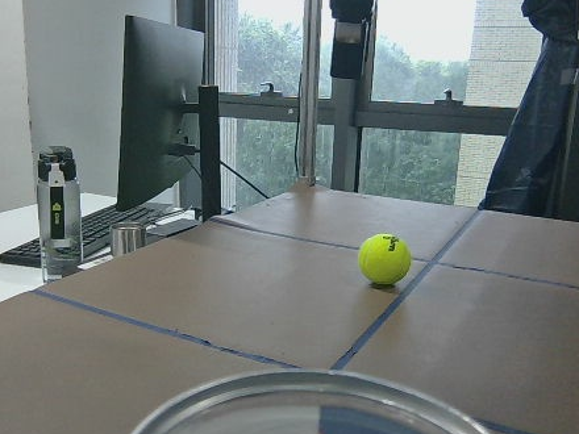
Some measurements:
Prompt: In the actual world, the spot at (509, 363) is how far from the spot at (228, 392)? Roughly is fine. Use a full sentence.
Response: The real-world distance between the spot at (509, 363) and the spot at (228, 392) is approximately 52 cm.

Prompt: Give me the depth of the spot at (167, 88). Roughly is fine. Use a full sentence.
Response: The estimated depth of the spot at (167, 88) from the camera is 114 cm.

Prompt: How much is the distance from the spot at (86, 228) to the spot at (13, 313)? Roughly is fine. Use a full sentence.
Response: The actual distance between the spot at (86, 228) and the spot at (13, 313) is close to 67 cm.

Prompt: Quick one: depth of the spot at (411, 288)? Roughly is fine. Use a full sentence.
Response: The estimated depth of the spot at (411, 288) from the camera is 81 cm.

